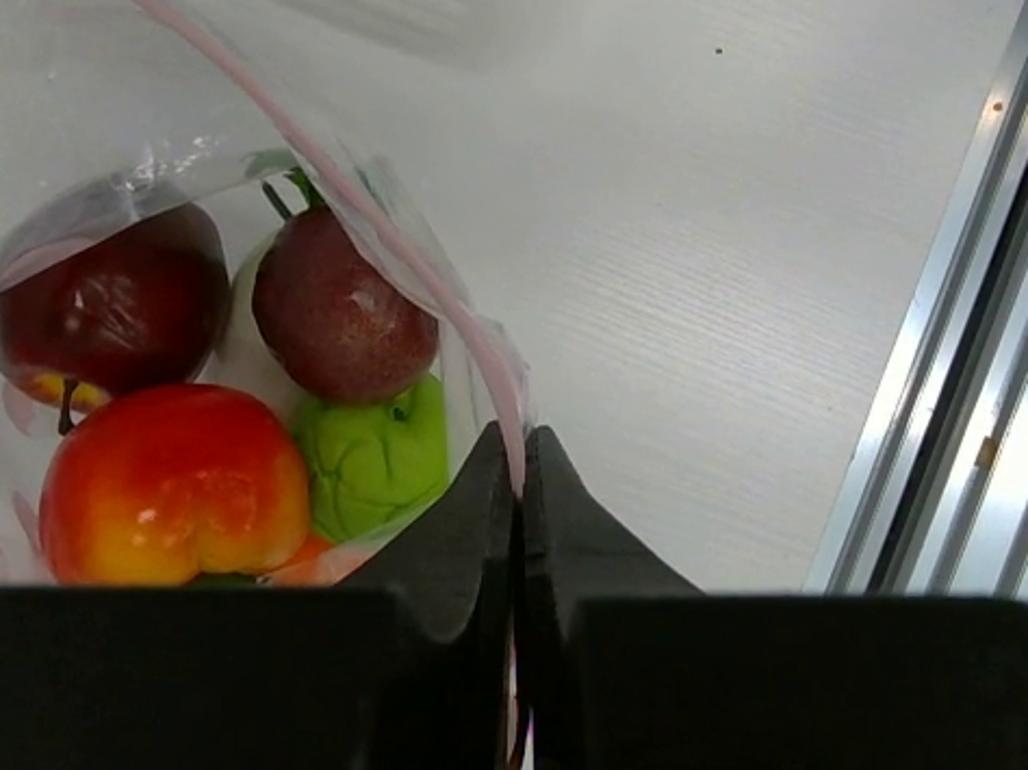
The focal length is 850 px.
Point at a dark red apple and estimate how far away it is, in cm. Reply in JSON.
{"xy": [339, 326], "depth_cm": 25.6}
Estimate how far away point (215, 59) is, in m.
0.377
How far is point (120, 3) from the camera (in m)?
0.390
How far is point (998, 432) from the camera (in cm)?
38.9
